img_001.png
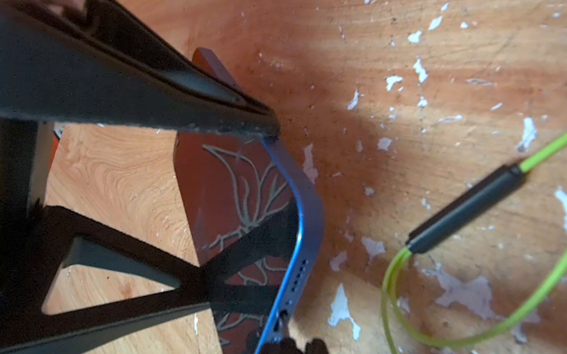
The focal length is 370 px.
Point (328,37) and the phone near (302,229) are 10.1 cm apart.
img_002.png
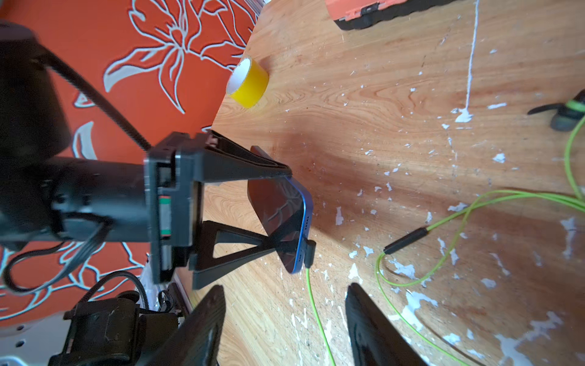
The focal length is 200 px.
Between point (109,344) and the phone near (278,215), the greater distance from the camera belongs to point (109,344).
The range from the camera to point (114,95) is 48.5 cm.
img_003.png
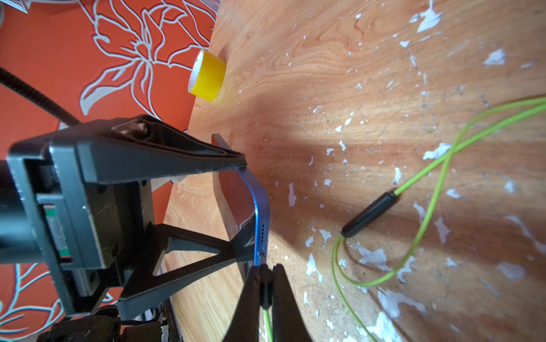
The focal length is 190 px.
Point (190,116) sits 61.8 cm from the camera.
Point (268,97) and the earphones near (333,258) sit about 18.5 cm from each other.
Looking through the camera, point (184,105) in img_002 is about 58.5 cm away.
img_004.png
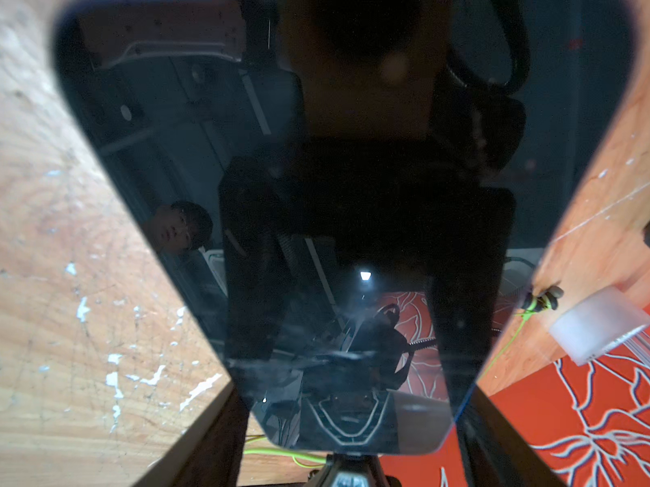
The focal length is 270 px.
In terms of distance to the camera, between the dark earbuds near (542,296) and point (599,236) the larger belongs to the dark earbuds near (542,296).
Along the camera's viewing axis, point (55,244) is 8.2 cm out.
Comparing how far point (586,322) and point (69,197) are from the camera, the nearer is point (69,197).
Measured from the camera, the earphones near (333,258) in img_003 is 12.5 cm away.
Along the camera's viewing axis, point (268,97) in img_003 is 24.2 cm out.
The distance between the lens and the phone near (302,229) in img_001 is 10.0 cm.
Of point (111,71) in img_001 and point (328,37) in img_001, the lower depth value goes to point (111,71) in img_001.
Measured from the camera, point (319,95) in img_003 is 17.0 cm away.
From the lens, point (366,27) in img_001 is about 15.1 cm away.
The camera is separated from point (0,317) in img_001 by 12.2 cm.
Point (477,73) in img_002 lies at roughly 18.2 cm from the camera.
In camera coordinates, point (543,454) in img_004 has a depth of 55.0 cm.
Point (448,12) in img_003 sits 10.5 cm from the camera.
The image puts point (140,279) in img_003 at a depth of 12.6 cm.
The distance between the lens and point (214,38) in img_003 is 56.2 cm.
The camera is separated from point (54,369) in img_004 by 11.6 cm.
